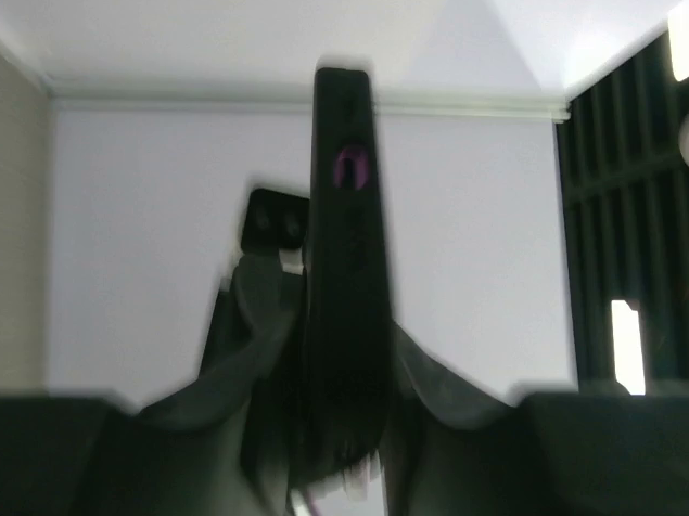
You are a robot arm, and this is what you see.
Measure how far the spot at column 566, row 198 and the spot at column 275, row 417 are from each other. I need it in centimeters. Round it. Just the number. -> 293
need distance the spot at column 665, row 355 to the spot at column 10, row 196
I need it in centimeters. Round it. Just the number. -> 242
How far back from the lens is the spot at column 566, row 198? I need it in centimeters. Round it. Just the number. -> 269
What's the camera's distance to the spot at column 664, row 82? I need it in centimeters. Round it. Just the number. -> 201
Is the spot at column 10, row 196 more in the foreground than the spot at column 665, row 355? -> Yes.
Judge whether the spot at column 275, row 417 lies more than 16 centimetres away from the camera. -> No.
